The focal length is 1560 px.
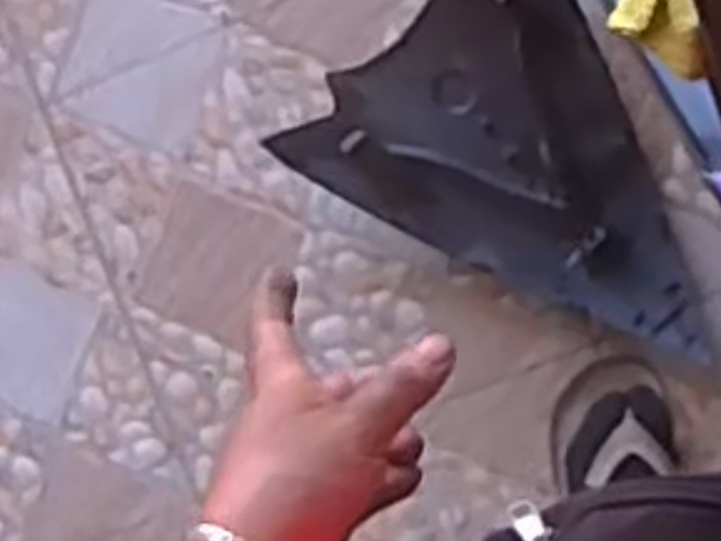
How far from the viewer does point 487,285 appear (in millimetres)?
1409

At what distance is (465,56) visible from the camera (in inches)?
55.43

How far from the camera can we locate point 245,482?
0.570 m

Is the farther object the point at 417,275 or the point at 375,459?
the point at 417,275

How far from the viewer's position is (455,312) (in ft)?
4.656

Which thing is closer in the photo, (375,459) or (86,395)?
(375,459)

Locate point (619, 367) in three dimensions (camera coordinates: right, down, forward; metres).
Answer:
(0.230, 0.086, 1.371)

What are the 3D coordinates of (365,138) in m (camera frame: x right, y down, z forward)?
(0.005, -0.115, 1.365)

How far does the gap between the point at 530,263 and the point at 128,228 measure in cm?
38.3

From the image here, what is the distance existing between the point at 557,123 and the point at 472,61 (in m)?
0.104

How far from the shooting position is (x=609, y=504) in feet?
1.993

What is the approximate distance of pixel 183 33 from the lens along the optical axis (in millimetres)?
1474

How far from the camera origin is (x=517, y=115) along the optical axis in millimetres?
1390

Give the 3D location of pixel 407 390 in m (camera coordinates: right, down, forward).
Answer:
(0.018, 0.046, 0.596)

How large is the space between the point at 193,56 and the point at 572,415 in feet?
1.592

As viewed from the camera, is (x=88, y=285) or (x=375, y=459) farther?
(x=88, y=285)

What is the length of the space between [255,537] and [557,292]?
2.832 feet

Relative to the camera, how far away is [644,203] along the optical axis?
1361 mm

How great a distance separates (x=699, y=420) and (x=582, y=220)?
20.9 centimetres

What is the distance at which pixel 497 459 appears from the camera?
1421mm

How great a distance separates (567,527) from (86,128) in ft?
3.191
